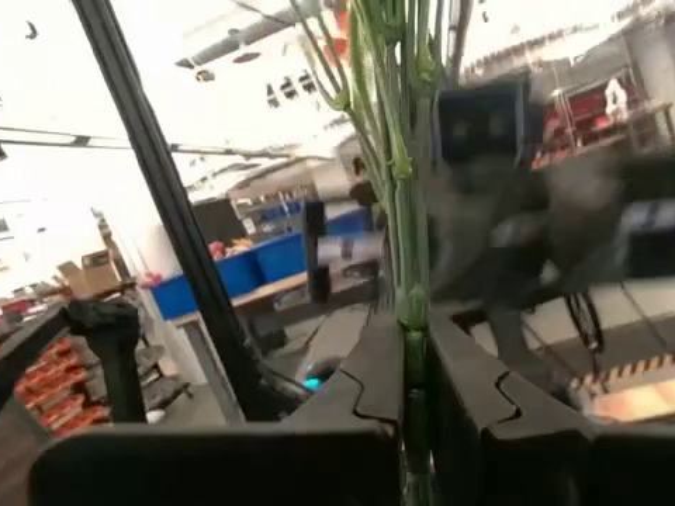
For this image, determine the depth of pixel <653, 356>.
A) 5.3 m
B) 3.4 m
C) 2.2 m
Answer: C) 2.2 m
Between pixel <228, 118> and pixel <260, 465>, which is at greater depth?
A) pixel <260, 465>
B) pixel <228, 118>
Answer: B) pixel <228, 118>
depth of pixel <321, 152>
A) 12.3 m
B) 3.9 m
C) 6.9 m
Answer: B) 3.9 m
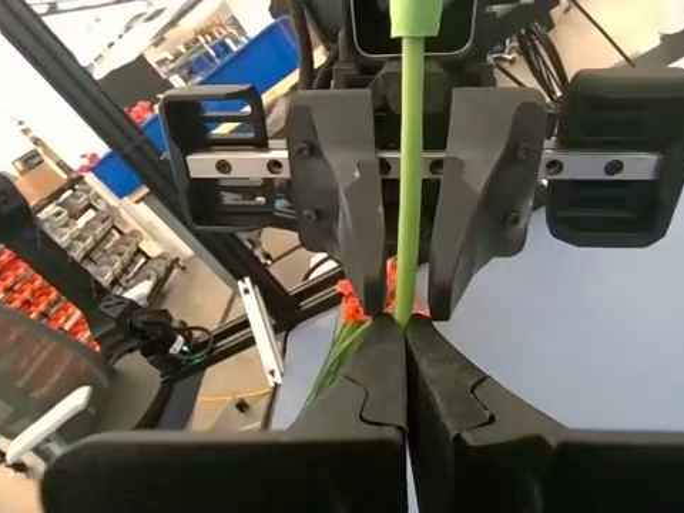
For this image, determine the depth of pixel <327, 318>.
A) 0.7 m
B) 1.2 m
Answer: A) 0.7 m
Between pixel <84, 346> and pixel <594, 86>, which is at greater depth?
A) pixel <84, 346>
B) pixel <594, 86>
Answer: A) pixel <84, 346>
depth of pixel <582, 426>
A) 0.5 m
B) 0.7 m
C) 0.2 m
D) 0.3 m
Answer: D) 0.3 m
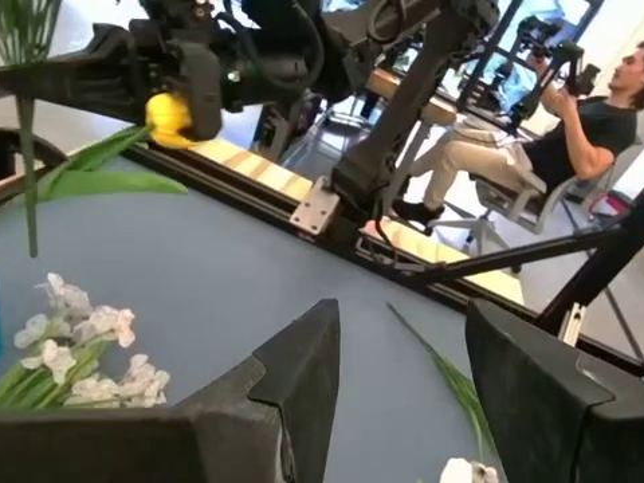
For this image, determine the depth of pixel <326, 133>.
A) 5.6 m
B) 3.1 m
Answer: B) 3.1 m
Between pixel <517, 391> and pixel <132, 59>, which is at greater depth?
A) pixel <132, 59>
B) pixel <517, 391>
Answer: A) pixel <132, 59>
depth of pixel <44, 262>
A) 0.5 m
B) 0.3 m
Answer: A) 0.5 m
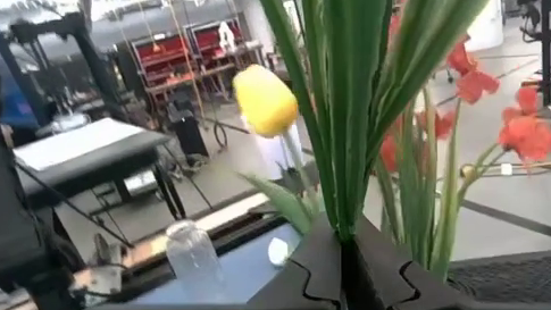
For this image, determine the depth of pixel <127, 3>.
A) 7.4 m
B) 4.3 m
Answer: B) 4.3 m
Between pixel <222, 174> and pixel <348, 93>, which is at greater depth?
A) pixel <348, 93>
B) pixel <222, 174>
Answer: B) pixel <222, 174>
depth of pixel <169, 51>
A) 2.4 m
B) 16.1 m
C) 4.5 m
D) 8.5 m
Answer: C) 4.5 m
